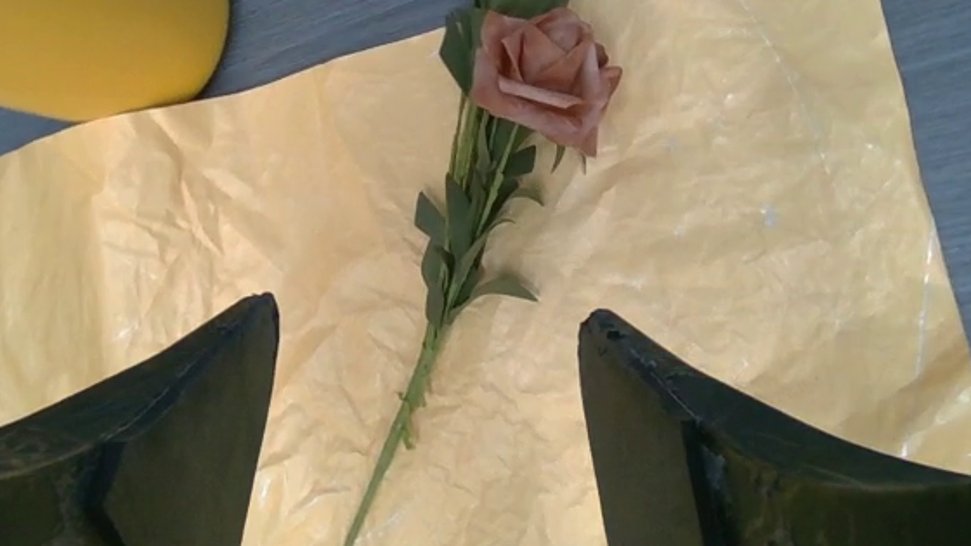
* **finger-to-thin green stem at x=411, y=399 gap:** 21.6 centimeters.
* **the brownish rose at x=545, y=78 forward offset from the fingertips along the gripper's axis:** 14.2 centimeters.
* **end effector lateral offset to the brownish rose at x=545, y=78:** Right by 4.2 centimeters.
